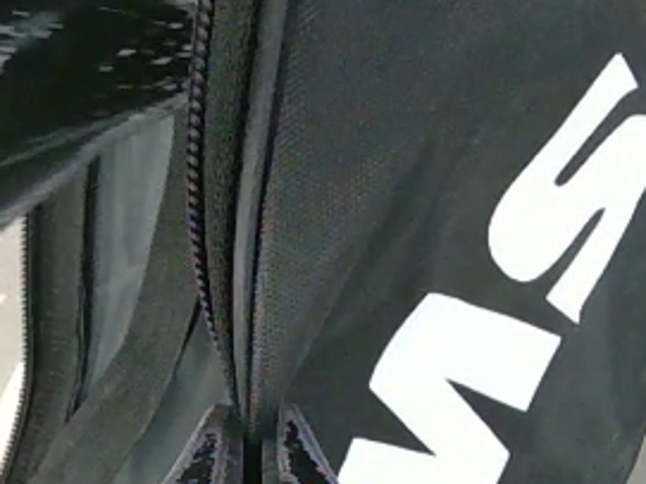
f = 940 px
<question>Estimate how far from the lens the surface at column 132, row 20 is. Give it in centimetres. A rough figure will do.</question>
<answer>Approximately 12 cm.</answer>
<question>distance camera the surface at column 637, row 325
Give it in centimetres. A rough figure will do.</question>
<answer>The depth is 27 cm.</answer>
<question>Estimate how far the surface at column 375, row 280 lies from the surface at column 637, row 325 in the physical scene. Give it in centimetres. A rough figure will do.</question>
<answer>~14 cm</answer>
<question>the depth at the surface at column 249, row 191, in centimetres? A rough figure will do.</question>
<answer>Roughly 12 cm from the viewpoint.</answer>
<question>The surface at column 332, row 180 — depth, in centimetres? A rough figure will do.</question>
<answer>14 cm.</answer>
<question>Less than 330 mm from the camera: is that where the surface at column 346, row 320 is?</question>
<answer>Yes.</answer>
